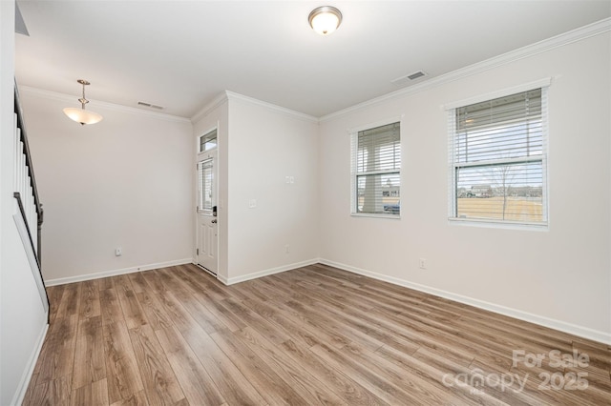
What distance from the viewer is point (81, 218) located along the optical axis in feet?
12.9

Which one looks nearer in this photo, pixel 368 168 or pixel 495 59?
pixel 495 59

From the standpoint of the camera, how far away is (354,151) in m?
4.36

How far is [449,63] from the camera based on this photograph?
2895mm

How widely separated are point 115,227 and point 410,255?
455cm

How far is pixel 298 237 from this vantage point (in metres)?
4.65

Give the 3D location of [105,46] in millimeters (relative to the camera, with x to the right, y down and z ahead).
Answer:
(-1965, -1543, 2561)

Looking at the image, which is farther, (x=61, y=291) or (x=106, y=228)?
(x=106, y=228)

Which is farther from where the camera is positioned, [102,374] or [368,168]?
[368,168]

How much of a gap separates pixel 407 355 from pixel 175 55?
3570 mm

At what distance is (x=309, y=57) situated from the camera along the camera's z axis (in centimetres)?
279

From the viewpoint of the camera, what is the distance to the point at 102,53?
2699 millimetres

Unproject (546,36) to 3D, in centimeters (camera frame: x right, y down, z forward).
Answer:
(225, -155, 243)

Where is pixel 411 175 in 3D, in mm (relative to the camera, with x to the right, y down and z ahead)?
(1437, -367, 3520)

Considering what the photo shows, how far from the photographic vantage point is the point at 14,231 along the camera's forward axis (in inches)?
66.1

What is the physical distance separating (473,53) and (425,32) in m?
0.73

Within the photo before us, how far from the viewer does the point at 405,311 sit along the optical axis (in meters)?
2.86

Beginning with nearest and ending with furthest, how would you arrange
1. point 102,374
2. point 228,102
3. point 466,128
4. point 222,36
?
point 102,374
point 222,36
point 466,128
point 228,102

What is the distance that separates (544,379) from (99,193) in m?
5.55

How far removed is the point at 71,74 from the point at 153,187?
1.90 meters

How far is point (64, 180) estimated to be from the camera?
3.82 metres

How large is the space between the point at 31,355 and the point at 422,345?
3003 mm

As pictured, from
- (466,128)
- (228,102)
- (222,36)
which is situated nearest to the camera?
(222,36)
